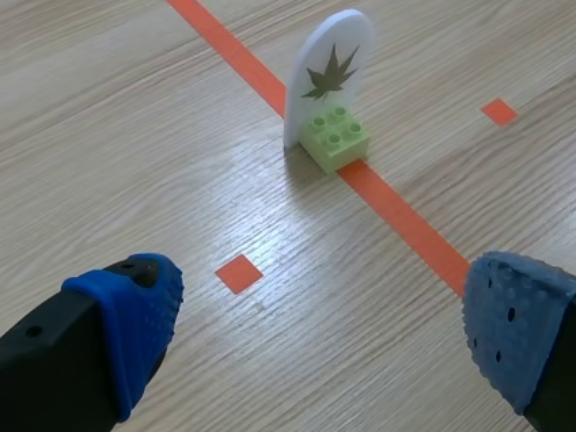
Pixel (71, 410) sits 8.8 cm from the camera.
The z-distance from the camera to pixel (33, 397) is 7.9 cm.
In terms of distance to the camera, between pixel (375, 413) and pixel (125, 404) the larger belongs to pixel (375, 413).
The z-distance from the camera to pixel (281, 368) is 27.0 cm.
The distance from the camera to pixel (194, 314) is 28.7 cm.
